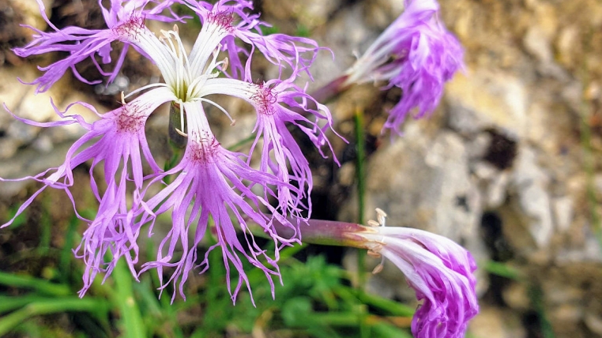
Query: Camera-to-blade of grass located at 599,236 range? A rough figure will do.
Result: approximately 120mm
